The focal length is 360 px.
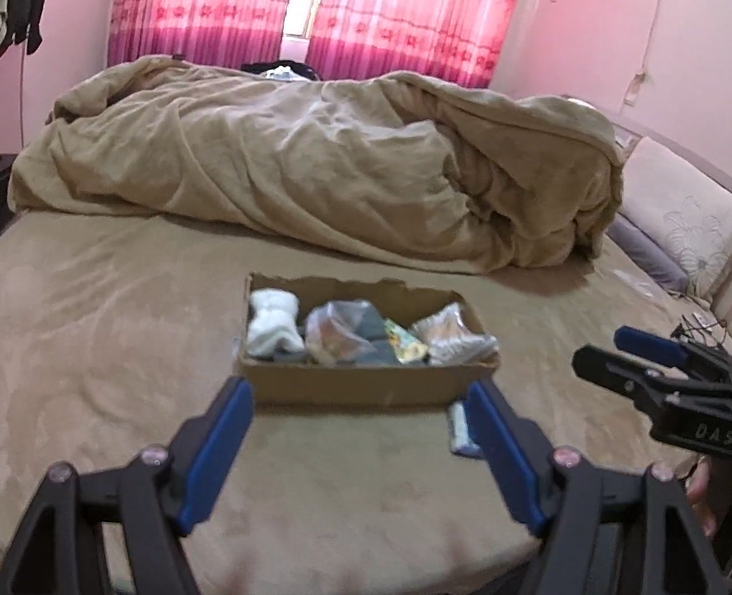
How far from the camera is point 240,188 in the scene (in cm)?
50.7

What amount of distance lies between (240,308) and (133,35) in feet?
9.395

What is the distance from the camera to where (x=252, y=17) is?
1.933 meters

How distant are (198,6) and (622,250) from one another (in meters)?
3.012

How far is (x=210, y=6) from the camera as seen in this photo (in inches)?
70.01

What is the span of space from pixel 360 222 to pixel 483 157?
259mm

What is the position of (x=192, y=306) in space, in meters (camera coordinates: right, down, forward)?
(-0.208, 0.011, 0.395)

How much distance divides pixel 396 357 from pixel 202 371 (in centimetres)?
19.7

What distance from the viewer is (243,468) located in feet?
0.880

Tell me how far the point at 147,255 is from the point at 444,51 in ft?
9.505

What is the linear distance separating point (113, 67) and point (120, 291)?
0.509m

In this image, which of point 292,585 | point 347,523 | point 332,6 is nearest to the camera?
point 292,585

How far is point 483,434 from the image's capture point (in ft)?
0.347

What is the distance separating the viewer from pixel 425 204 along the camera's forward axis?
54.3cm

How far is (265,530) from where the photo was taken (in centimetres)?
23.6

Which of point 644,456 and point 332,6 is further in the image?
point 332,6

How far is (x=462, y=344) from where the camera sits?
1.217 feet

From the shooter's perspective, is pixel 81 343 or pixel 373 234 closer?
pixel 81 343

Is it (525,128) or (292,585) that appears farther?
(525,128)

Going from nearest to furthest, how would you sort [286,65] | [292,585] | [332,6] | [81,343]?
[292,585] < [81,343] < [286,65] < [332,6]

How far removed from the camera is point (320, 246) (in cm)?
57.3

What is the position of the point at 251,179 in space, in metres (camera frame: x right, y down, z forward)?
(-0.171, -0.177, 0.503)

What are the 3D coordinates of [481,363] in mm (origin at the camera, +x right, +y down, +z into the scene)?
(116, 66, 345)
